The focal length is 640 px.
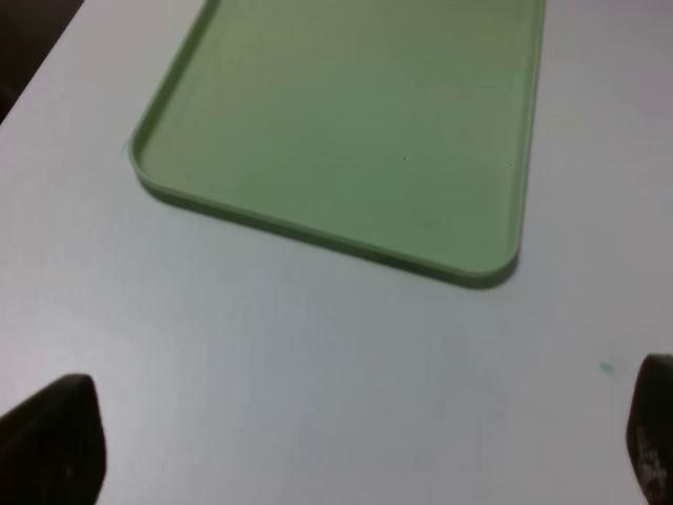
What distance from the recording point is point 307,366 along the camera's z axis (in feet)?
1.20

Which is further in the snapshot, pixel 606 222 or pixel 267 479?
pixel 606 222

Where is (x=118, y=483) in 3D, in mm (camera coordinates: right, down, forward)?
(-108, 117, 321)

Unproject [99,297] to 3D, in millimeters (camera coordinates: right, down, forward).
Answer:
(-135, 28, 370)

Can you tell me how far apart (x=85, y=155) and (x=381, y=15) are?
25.7 centimetres

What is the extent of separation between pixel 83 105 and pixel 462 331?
0.29 meters

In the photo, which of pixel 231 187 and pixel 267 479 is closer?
pixel 267 479

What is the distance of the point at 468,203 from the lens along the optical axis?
434 millimetres

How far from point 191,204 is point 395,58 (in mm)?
203

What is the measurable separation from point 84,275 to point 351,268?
0.520ft

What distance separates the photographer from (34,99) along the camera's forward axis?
437 mm

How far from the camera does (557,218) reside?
0.44 meters

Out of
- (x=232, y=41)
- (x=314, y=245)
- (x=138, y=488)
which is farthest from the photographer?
(x=232, y=41)

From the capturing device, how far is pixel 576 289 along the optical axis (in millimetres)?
412

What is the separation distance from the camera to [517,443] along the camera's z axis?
1.171ft

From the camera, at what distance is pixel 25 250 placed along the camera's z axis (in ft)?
1.24

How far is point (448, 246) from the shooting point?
0.41 metres

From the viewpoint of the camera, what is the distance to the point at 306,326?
1.234 feet

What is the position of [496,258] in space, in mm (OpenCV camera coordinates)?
(104, 6, 414)

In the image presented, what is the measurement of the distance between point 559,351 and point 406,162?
160 mm

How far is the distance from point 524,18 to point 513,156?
0.15 m

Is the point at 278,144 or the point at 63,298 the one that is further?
the point at 278,144

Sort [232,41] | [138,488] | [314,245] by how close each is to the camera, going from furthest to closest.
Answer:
[232,41] > [314,245] > [138,488]
